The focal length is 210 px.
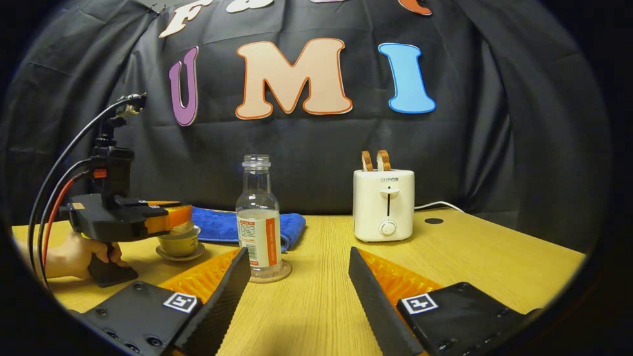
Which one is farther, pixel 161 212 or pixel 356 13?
pixel 356 13

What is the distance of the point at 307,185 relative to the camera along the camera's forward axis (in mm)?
664

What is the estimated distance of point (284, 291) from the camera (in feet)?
0.84

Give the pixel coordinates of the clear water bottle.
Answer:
[258,222]

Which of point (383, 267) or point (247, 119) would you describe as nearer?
point (383, 267)

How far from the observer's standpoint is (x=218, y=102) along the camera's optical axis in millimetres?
617

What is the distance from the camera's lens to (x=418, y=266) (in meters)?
0.30

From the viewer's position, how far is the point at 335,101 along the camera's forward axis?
59.9 centimetres

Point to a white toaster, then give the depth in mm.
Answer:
(383, 206), 405 mm

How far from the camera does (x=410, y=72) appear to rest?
1.866 feet

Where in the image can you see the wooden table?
[472,254]

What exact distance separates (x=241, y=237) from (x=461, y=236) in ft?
1.58

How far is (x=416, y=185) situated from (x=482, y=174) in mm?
295

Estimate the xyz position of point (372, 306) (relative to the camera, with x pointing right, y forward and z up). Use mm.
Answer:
(31, 90, -81)

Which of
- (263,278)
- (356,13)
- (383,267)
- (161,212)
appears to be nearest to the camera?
(383,267)

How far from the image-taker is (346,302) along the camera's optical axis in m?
0.23

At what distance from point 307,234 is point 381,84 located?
0.57 m

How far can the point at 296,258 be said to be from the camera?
37.0cm

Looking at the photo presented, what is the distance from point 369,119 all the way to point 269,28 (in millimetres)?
561

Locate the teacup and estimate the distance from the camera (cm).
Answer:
(180, 242), 27.8 cm

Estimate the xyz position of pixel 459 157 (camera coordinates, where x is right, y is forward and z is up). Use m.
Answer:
(0.502, 0.594, 0.069)

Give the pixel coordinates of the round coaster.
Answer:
[271, 274]
